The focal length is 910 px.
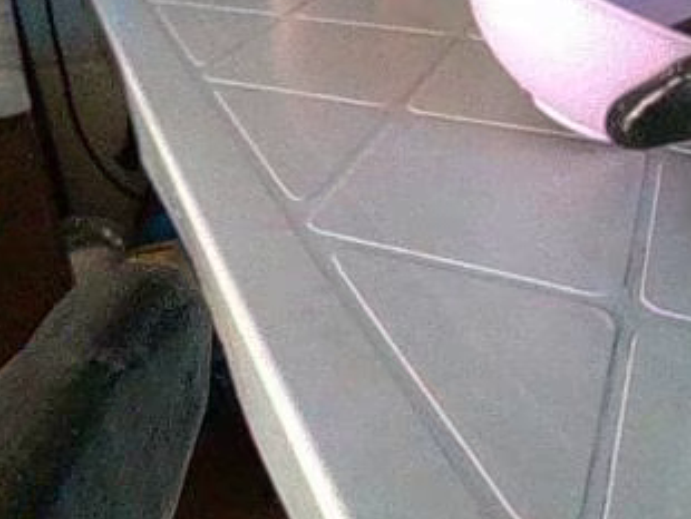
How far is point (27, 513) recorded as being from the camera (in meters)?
0.063

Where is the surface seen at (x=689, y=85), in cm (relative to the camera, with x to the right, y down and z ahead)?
(9.6, -4.9, 24.3)

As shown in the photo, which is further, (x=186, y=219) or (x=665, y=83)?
(x=186, y=219)

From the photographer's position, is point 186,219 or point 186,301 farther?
point 186,219

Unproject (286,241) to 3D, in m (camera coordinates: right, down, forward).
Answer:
(-0.018, -0.006, 0.284)

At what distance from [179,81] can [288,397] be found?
0.243 metres

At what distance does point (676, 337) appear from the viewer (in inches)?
8.84

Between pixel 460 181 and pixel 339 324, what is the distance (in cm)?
9.2

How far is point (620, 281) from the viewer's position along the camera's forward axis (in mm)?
249

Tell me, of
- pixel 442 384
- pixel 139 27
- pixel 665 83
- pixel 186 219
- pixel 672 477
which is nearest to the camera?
pixel 672 477

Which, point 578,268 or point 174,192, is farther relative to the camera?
point 174,192

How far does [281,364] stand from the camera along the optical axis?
0.231 meters

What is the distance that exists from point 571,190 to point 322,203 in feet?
0.277

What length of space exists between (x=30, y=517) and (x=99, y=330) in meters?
0.021

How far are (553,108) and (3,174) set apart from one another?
0.963 feet

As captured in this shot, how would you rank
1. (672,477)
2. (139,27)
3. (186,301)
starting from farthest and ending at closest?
(139,27)
(672,477)
(186,301)

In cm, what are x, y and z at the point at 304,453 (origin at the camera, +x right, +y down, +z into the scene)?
(-0.9, 4.4, 20.6)

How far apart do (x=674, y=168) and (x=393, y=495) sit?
180 mm

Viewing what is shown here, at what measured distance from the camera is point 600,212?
285mm

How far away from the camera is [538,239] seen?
27.3 centimetres

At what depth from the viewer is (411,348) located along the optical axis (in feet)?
0.758

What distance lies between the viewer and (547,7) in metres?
0.263

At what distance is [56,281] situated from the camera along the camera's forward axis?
20.09 inches
